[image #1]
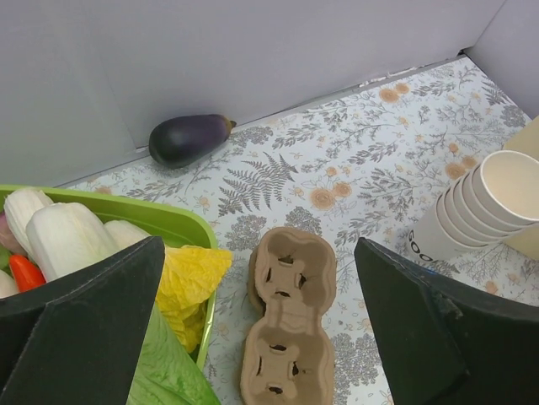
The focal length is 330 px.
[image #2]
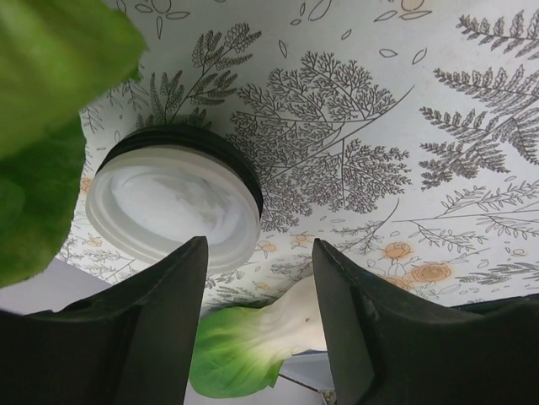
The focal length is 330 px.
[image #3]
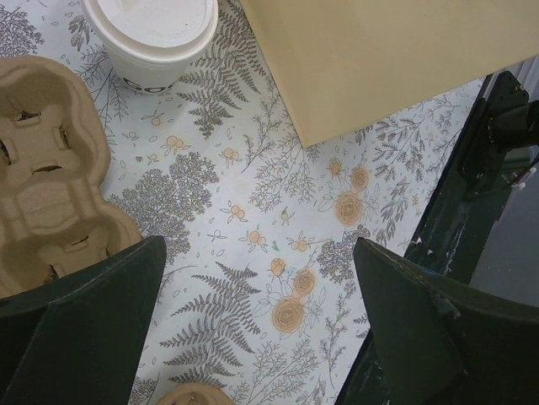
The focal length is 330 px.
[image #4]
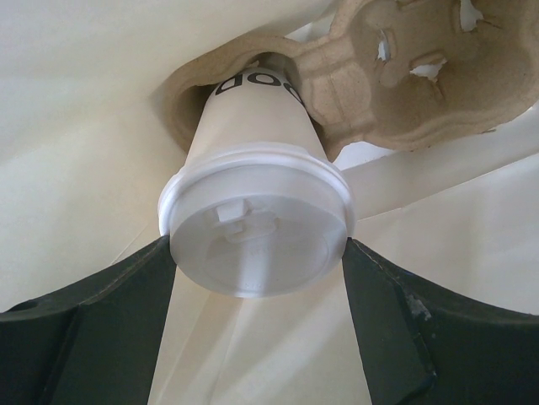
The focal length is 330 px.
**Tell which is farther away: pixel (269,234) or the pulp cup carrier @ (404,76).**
The pulp cup carrier @ (404,76).

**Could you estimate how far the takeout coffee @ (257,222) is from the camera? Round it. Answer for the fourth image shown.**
13 cm.

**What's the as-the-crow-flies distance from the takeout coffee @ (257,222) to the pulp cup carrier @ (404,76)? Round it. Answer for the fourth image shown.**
16 cm.

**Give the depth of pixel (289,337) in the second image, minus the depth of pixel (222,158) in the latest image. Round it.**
12 cm.

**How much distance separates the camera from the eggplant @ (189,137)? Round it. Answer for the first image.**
51 cm.

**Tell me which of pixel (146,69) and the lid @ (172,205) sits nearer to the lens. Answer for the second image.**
Pixel (146,69).

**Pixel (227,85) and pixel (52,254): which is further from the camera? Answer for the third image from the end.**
Pixel (227,85).

